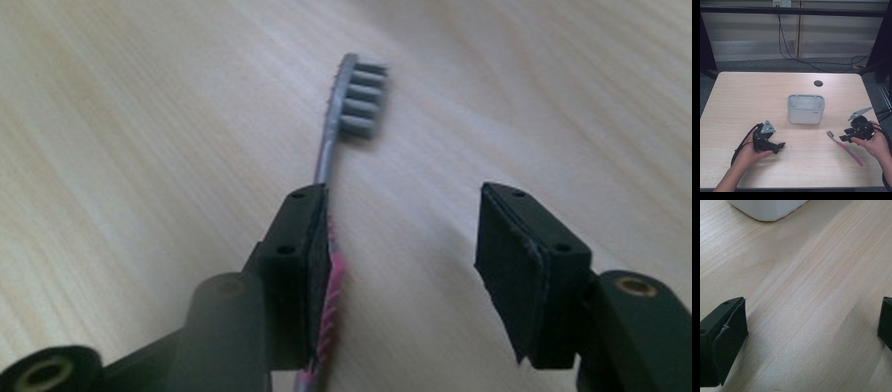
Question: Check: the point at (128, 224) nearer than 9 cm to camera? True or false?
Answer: false

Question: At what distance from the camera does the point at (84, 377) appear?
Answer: 5.4 cm

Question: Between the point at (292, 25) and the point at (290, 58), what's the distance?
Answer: 1.4 cm

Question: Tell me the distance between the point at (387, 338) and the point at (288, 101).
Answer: 8.9 cm

